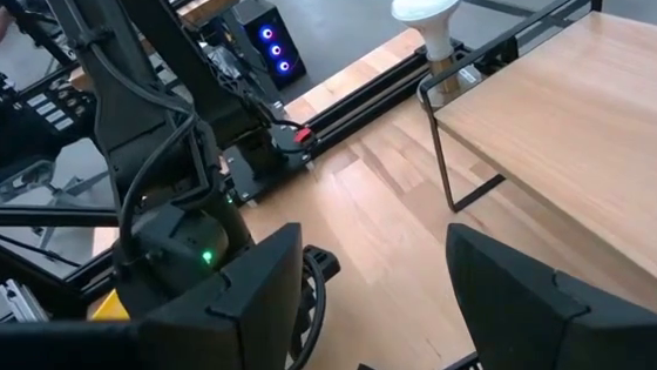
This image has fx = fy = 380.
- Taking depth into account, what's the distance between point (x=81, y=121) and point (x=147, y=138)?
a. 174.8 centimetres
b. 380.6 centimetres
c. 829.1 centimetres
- a. 174.8 centimetres
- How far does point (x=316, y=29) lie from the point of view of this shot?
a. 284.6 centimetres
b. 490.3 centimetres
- a. 284.6 centimetres
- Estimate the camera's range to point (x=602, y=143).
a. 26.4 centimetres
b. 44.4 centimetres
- a. 26.4 centimetres
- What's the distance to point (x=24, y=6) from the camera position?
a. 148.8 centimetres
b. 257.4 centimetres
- a. 148.8 centimetres
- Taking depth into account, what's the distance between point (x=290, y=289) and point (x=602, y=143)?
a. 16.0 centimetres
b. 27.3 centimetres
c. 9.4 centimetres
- b. 27.3 centimetres
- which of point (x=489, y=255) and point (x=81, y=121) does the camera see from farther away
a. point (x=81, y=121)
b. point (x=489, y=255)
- a. point (x=81, y=121)
